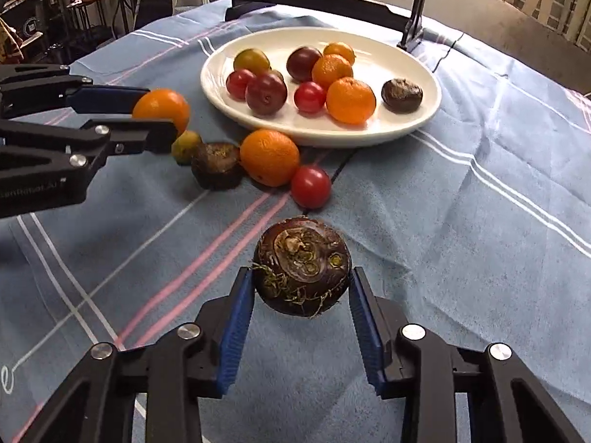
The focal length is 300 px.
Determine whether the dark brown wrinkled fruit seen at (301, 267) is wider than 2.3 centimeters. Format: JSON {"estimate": true}
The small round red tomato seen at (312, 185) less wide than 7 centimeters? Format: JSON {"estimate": true}
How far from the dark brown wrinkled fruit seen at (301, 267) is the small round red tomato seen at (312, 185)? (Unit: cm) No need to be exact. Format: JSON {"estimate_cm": 10}
